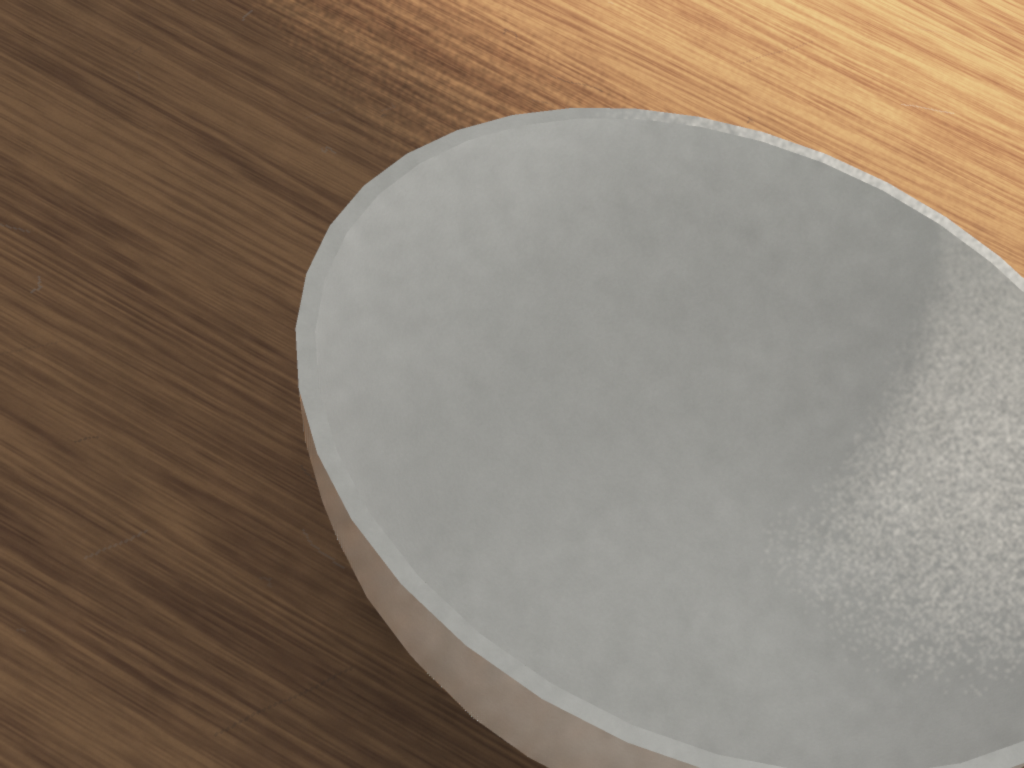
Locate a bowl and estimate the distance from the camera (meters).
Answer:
[677, 446], 0.358 meters

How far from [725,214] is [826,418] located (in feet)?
0.142

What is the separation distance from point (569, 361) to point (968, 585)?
84 millimetres

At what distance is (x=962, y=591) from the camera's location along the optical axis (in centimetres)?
33.1

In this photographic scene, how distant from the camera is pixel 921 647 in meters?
0.327

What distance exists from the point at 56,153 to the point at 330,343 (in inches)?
4.20

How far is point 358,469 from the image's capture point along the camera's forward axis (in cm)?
30.9

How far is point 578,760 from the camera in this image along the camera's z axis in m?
0.260

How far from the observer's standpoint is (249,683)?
30.3 cm

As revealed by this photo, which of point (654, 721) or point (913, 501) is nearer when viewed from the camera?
point (654, 721)

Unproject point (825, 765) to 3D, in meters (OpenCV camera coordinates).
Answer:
(0.051, 0.062, 0.306)

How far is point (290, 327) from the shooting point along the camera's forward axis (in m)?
0.361

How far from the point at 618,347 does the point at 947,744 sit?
10.1 centimetres

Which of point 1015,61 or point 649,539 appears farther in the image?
point 1015,61

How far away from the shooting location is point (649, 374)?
36.0 centimetres

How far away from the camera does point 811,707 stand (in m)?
0.322

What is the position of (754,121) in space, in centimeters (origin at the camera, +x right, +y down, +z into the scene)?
(5.8, -6.3, 44.7)

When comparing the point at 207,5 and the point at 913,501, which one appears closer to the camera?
the point at 913,501
